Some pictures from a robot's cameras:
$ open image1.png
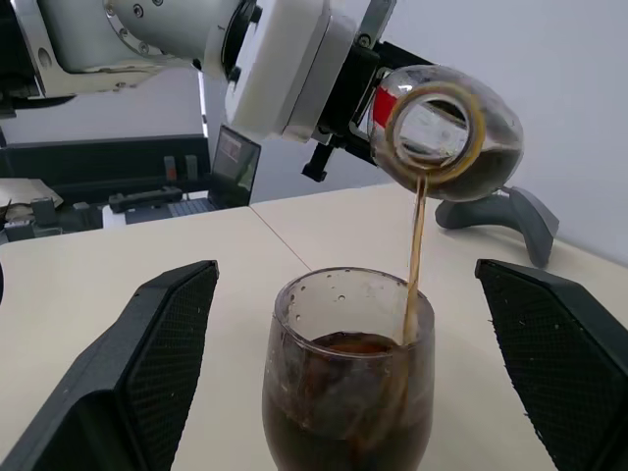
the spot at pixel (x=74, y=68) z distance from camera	0.196 m
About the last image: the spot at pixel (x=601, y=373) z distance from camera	0.061 m
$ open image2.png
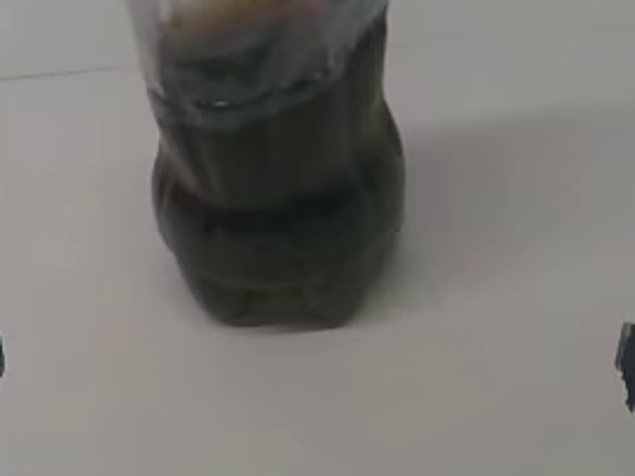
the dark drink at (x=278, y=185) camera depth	0.204 m
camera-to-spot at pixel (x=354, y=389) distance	0.215 m
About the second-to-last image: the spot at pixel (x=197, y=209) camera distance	0.963 m
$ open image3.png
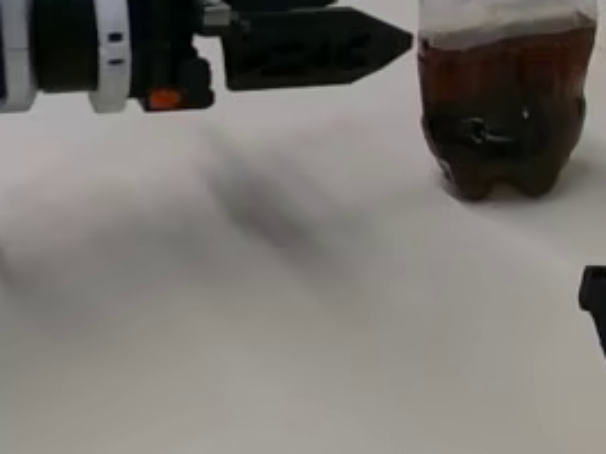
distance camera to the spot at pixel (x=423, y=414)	0.288 m
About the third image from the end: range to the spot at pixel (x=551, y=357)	0.072 m
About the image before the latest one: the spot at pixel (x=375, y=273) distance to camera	0.235 m
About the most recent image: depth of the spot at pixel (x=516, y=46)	0.360 m
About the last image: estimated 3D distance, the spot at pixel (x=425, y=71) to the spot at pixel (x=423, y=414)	0.148 m
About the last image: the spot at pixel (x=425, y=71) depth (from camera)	0.371 m
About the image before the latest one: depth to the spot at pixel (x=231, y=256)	0.212 m
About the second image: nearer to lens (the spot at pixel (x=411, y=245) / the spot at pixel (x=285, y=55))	The spot at pixel (x=285, y=55)
